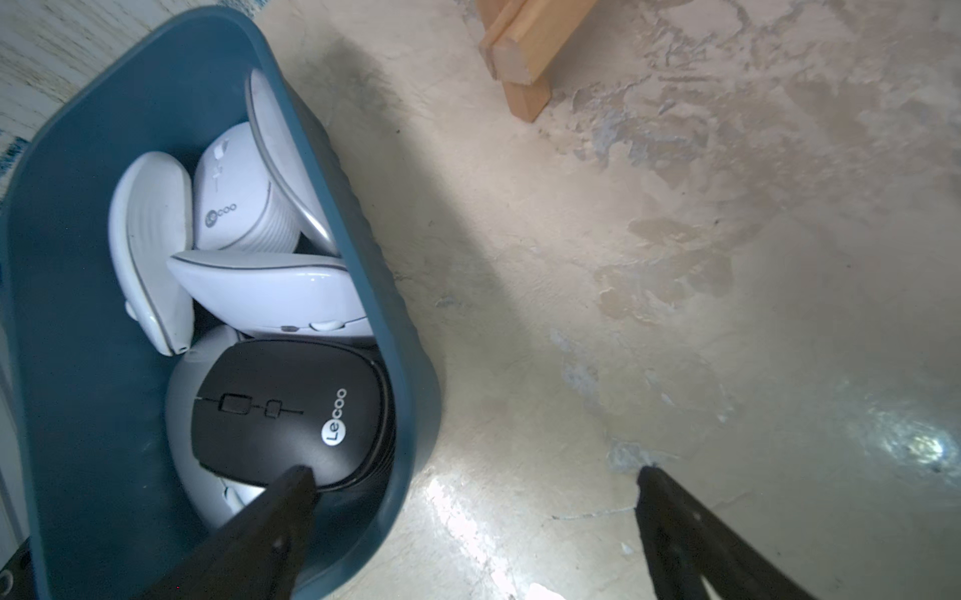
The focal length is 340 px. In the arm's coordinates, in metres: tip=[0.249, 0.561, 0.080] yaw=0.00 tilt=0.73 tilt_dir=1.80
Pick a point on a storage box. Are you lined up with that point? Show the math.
Storage box: at (83, 363)
Where the gripper would land, going straight down: (504, 448)
Offset right in the picture: about -0.208 m
Offset up in the picture: about 0.035 m
Picture right, in the arm's axes = (cos(yaw), sin(yaw)) = (cos(0.00), sin(0.00)) = (1.000, 0.000)
Picture up, in the arm's axes = (-sin(yaw), cos(yaw)) = (0.000, 1.000)
Move = offset right * picture right + offset up * picture up = -0.208 * (1.000, 0.000) + 0.035 * (0.000, 1.000) = (-0.208, 0.035) m
Target = tip + move = (0.249, 0.561) + (-0.208, 0.035) = (0.041, 0.596) m
Distance to move = sqrt((-0.208)^2 + 0.035^2) = 0.211 m
Lined up (within 0.02 m)? 0.211 >= 0.02, so no
